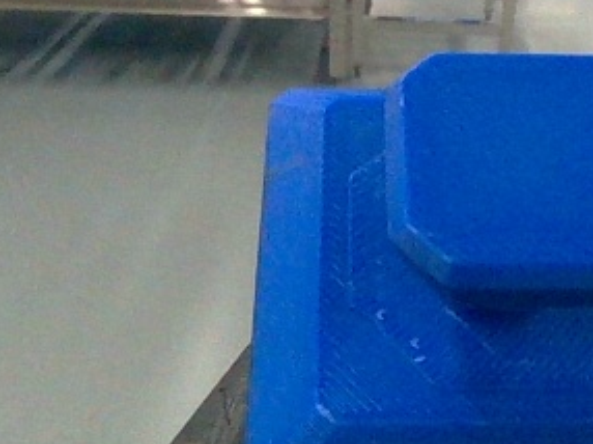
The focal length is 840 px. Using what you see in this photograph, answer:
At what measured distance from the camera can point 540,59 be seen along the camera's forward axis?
0.075 meters

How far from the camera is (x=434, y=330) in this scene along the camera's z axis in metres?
0.067

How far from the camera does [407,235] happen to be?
6.4cm

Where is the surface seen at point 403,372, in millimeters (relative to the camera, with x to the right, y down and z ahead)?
(8, 12, 65)

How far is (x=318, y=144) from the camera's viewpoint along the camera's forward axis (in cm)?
8.1

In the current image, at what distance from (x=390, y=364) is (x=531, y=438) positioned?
0.012 m

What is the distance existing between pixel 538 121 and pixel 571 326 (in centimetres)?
1.7

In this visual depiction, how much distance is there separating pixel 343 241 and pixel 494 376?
0.017m

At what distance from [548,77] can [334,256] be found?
2.5 cm

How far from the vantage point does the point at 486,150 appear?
0.066m

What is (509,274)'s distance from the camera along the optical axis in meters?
0.061

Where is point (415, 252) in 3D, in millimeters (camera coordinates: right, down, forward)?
(9, 2, 64)

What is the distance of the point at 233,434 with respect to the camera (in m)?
0.074

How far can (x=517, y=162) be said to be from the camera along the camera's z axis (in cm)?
6.5

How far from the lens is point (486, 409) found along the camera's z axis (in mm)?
64

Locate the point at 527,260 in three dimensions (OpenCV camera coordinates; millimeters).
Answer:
(17, 3, 60)
